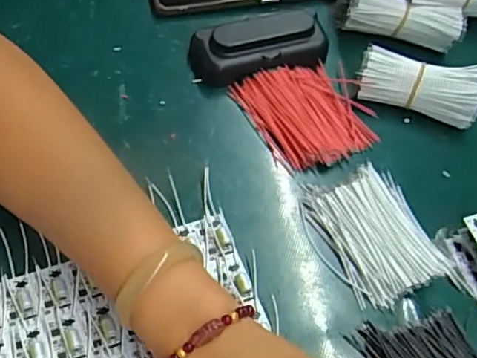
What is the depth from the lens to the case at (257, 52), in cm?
40.6
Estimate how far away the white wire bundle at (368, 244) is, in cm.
34.6
